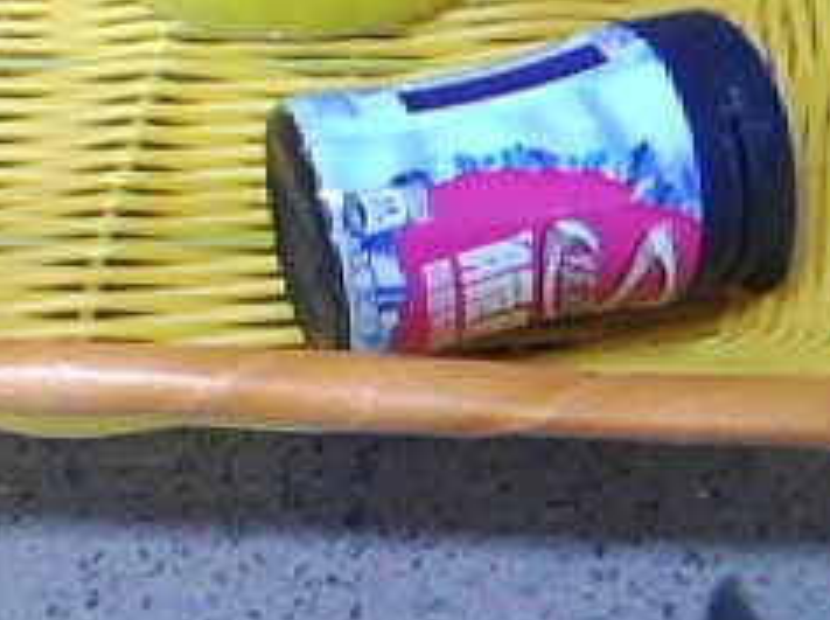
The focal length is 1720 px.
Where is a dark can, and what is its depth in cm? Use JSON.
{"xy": [597, 173], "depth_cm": 27.2}
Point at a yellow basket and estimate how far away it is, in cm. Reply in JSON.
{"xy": [5, 225], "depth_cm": 32.8}
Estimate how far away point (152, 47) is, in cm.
35.1
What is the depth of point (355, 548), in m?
0.295
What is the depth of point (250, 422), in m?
0.240
